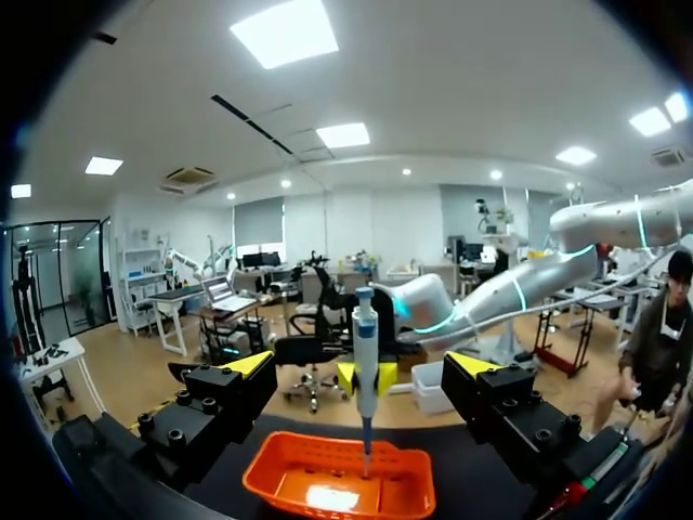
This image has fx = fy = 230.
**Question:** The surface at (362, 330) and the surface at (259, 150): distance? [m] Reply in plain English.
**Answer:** About 3.33 m.

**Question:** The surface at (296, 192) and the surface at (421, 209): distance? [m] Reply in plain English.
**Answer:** About 2.87 m.

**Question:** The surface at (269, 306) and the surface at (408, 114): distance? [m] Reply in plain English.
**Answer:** About 4.19 m.

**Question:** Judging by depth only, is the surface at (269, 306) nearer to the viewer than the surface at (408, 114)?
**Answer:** no

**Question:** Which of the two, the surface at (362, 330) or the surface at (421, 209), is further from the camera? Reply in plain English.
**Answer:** The surface at (421, 209), it's more distant.

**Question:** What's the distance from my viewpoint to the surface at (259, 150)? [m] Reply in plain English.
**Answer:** I'd estimate 2.68 m.

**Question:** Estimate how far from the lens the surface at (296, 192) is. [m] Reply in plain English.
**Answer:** Approximately 4.93 m.

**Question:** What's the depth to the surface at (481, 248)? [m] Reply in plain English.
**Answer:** Close to 4.57 m.

